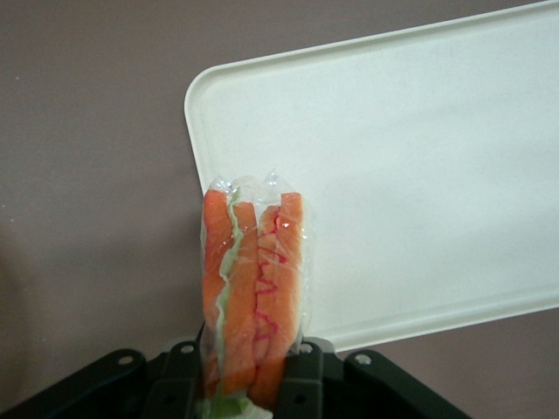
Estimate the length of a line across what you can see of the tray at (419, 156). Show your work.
Actual size ≈ 27.4 cm
Edges: (367, 37), (426, 333)
Size in pixels = √((426 − 367)² + (333 − 37)²) = 302 px
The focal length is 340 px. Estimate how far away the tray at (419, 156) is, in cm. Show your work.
Distance from the camera = focal length × actual size / size in pixels = 340 × 27.4 / 302 = 30.8 cm
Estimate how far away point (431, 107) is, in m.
0.296
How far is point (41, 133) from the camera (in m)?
0.291
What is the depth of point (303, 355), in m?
0.114
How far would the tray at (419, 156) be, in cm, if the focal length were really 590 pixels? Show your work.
Distance from the camera = focal length × actual size / size in pixels = 590 × 27.4 / 302 = 53.5 cm
